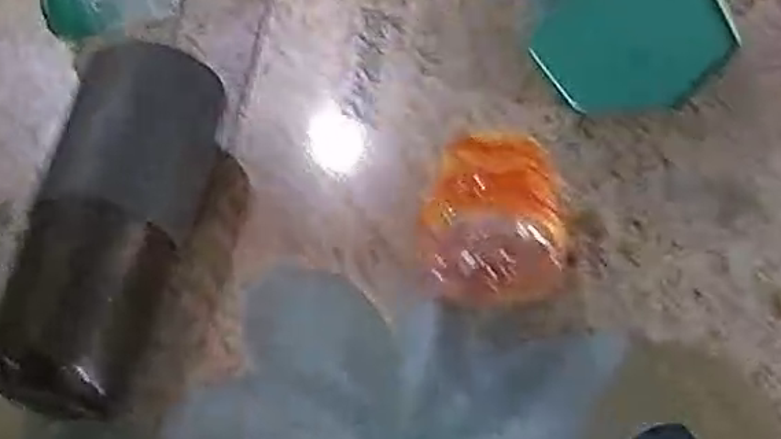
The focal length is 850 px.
Question: From which side should air be blown at the black tumbler @ (x=115, y=203) to move it toward the photo's middle, right or left?
Answer: Left.

Question: Where would the teal hexagonal box @ (x=626, y=17) land, bottom or top, once the image is given a quarter-turn counterclockwise?
Answer: Top.

